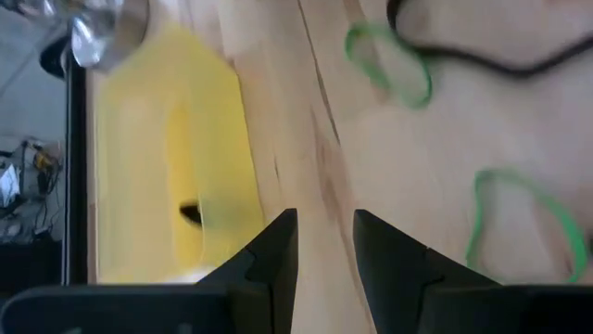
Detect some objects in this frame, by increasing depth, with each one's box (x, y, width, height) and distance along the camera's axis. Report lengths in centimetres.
green rubber band: [465, 169, 122, 114]; 13.8 cm
black cord: [386, 0, 207, 80]; 15.8 cm
green rubber band: [345, 23, 88, 86]; 20.3 cm
yellow plastic container: [95, 27, 169, 256]; 29.5 cm
shiny metal object: [71, 0, 78, 71]; 36.3 cm
black cord: [34, 169, 27, 61]; 244.2 cm

